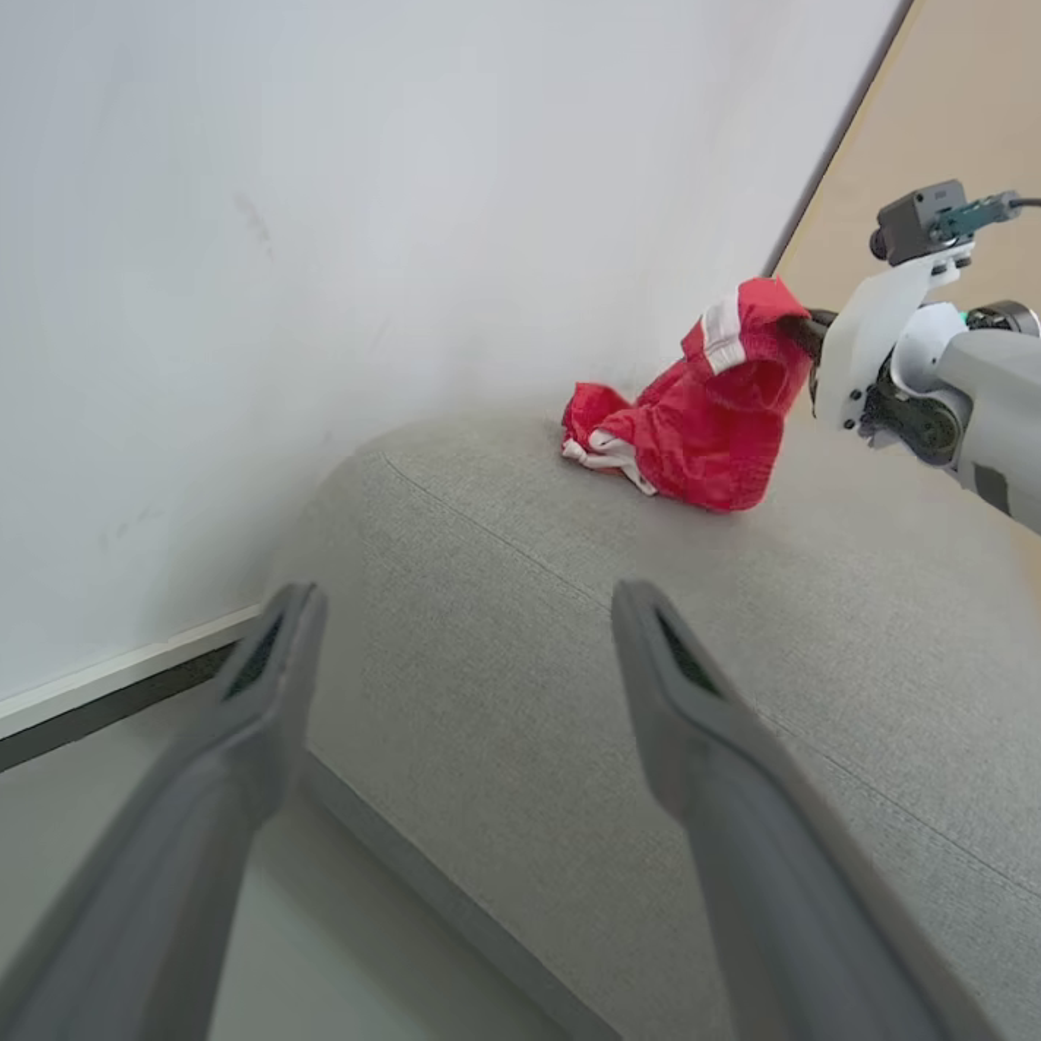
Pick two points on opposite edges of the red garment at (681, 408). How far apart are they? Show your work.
Physical size ≈ 13.2 cm
Edges: (649, 494), (720, 304)
Apparent size = √((720 - 649)² + (494 - 304)²) = 203 px
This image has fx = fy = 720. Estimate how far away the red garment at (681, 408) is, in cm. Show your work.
Depth = focal length · physical size / apparent size = 720 · 13.2 / 203 = 46.8 cm
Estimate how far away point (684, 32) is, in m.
0.776
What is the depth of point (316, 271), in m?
0.548
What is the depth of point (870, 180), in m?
1.389
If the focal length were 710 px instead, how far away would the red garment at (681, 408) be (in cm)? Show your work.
Depth = focal length · physical size / apparent size = 710 · 13.2 / 203 = 46.2 cm
